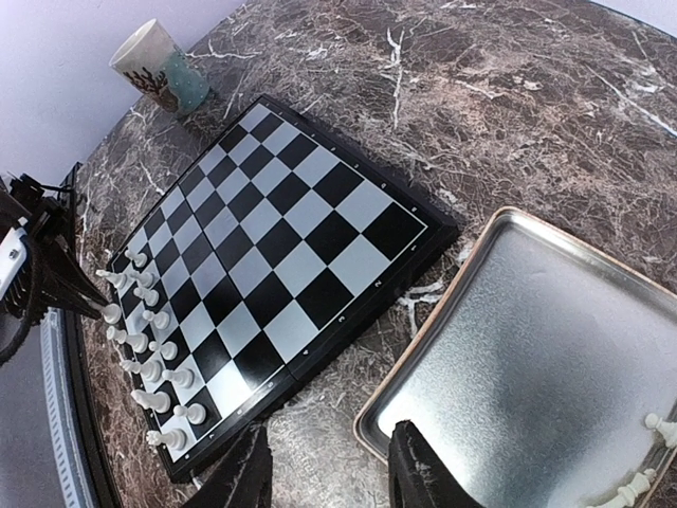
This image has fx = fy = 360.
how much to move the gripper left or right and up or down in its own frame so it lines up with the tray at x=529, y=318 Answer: 4.6 inches to the right, 1.1 inches down
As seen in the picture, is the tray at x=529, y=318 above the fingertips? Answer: Yes
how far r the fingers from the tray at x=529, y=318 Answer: Approximately 5.9 inches
